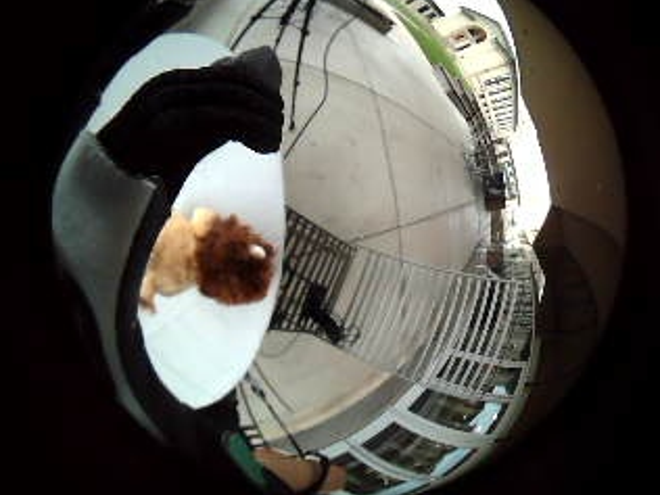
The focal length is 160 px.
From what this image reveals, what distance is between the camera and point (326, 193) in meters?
1.09

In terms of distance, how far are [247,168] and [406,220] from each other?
5.615 feet

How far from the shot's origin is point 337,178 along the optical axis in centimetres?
112.0

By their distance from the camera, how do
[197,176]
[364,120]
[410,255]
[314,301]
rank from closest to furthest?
1. [197,176]
2. [314,301]
3. [364,120]
4. [410,255]

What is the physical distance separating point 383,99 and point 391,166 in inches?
35.69

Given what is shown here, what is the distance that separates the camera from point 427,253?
191.1cm

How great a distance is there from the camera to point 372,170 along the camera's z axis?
1.29 m

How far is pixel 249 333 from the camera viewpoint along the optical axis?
0.606 ft

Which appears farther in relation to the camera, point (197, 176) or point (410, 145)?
point (410, 145)

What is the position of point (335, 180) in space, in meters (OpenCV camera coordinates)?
(0.037, -0.498, 1.114)

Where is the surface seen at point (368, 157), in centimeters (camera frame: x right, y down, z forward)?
(34.3, -80.2, 125.5)

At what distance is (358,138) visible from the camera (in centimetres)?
117.9

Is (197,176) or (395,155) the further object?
(395,155)

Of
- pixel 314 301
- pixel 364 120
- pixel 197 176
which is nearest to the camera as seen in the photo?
pixel 197 176

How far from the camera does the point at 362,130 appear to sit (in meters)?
1.19

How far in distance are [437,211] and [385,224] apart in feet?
4.03

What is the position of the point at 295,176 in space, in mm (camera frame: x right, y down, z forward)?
(-229, -464, 963)

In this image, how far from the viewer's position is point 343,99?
1.06 m

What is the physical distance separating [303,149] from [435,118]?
2.88 meters

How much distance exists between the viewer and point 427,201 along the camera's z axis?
5.927 feet

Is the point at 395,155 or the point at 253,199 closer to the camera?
the point at 253,199

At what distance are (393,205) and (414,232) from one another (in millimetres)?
496

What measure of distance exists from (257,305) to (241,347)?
2.85 inches
